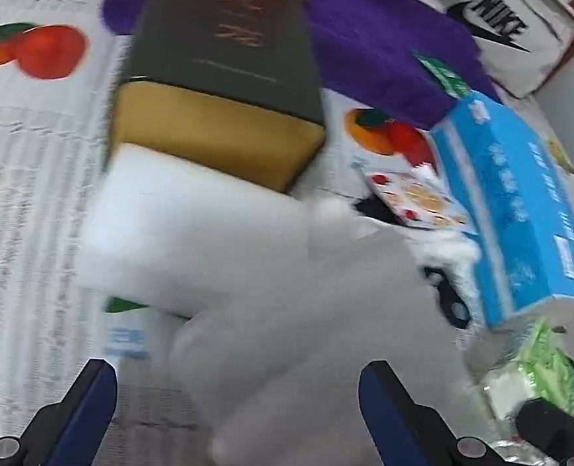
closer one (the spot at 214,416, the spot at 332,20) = spot at 214,416
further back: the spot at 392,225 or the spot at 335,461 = spot at 392,225
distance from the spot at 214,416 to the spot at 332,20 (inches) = 12.9
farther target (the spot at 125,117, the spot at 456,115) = spot at 456,115
